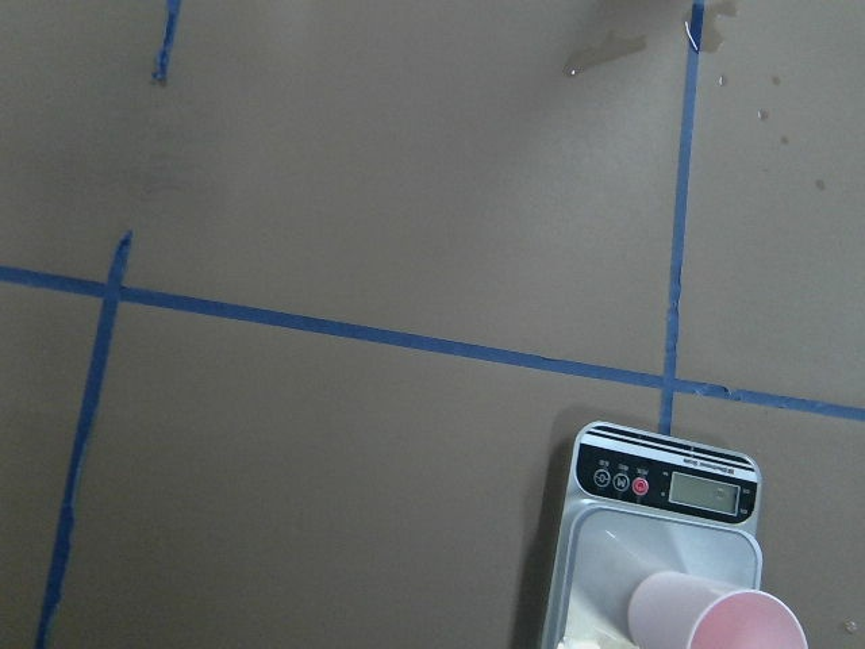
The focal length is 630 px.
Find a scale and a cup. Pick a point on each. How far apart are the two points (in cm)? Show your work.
Scale: at (656, 503), depth ≈ 44.6 cm
Cup: at (677, 611), depth ≈ 38.4 cm
Gap across the image ≈ 5.0 cm
Depth gap = 44.6 - 38.4 = 6.2 cm
Distance = sqrt(gap across the image^2 + depth gap^2) = sqrt(5.0^2 + 6.2^2) = 8.0 cm
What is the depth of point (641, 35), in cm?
50.1
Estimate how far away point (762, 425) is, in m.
0.49
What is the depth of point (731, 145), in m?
0.51
